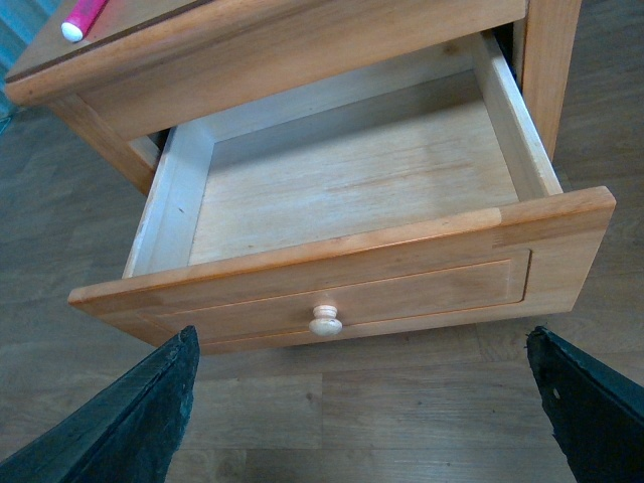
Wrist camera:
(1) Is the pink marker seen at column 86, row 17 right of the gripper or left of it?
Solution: left
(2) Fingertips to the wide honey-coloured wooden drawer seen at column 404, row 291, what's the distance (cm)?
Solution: 18.9
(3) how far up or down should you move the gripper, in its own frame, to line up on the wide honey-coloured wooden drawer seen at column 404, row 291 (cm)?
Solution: 9.9 down
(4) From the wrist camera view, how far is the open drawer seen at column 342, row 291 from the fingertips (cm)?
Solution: 18.3
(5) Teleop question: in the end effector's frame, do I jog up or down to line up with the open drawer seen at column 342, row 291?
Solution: down
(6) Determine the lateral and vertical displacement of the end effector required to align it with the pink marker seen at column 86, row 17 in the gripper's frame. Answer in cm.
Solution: 20.5 left; 6.9 up
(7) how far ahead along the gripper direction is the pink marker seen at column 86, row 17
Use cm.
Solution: 30.3
